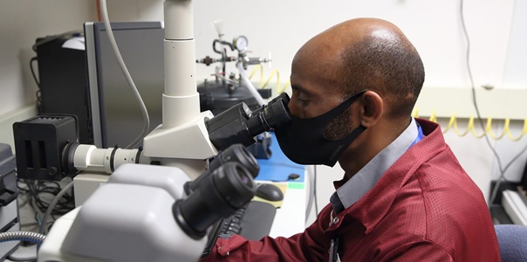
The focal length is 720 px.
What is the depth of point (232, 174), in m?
0.792
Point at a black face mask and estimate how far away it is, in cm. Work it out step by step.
Pixel: (313, 139)
Edges: (282, 150), (361, 125)
Size in pixels = sqrt((361 - 282)^2 + (150 - 125)^2) = 83 px
Actual size ≈ 13.5 cm
Distance = focal length * actual size / size in pixels = 720 * 13.5 / 83 = 117.1 cm
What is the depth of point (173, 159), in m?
1.023
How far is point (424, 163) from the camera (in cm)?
109.8
